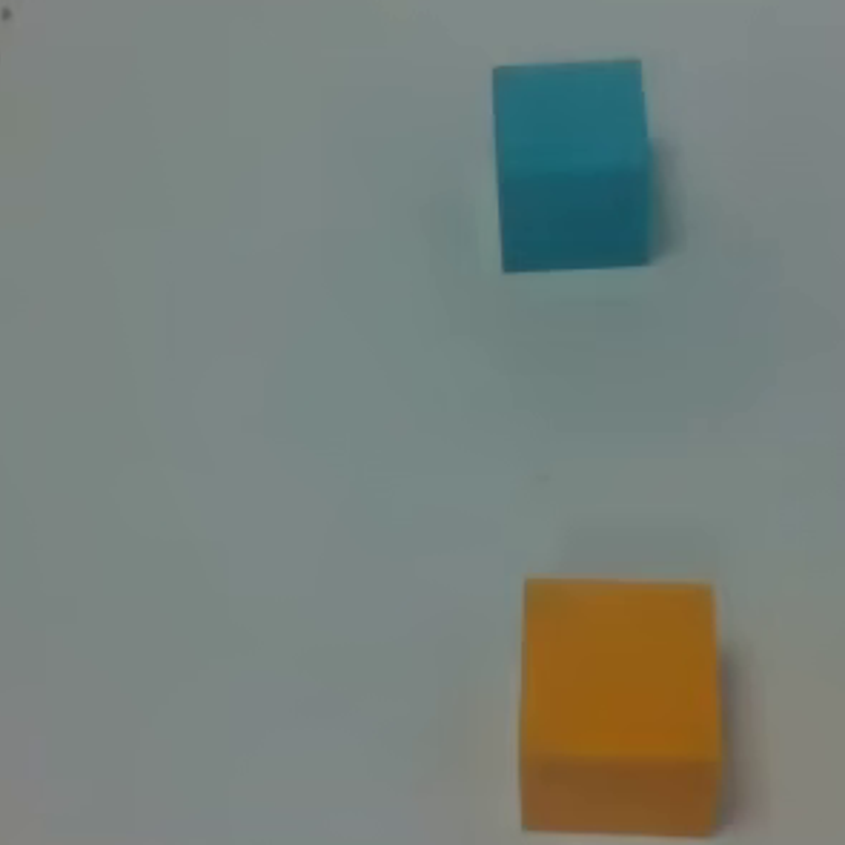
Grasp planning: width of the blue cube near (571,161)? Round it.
That'd be about 4 centimeters.
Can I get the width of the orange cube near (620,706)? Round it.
roughly 4 centimeters
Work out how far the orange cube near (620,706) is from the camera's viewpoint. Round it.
The depth is 35 centimeters.
